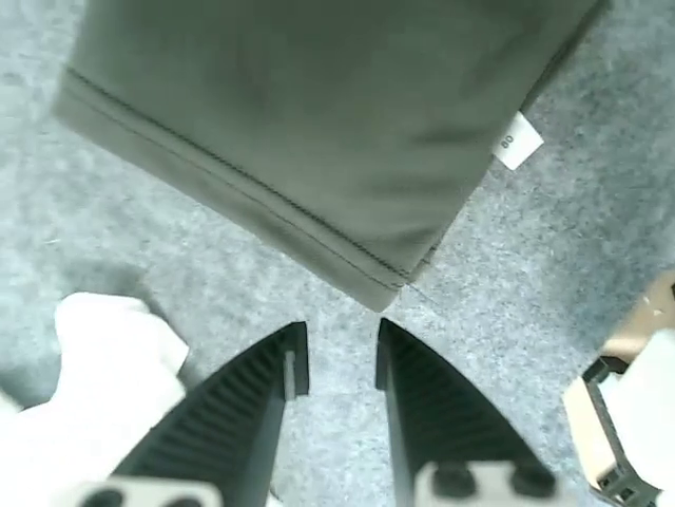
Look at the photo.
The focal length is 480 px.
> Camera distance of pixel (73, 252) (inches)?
~8.4 inches
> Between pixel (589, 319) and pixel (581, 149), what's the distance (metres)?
~0.075 metres
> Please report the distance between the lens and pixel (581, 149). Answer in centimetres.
~18.5 centimetres
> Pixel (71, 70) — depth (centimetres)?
~18.4 centimetres
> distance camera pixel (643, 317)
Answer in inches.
~8.3 inches
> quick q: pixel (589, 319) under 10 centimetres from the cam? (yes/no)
no
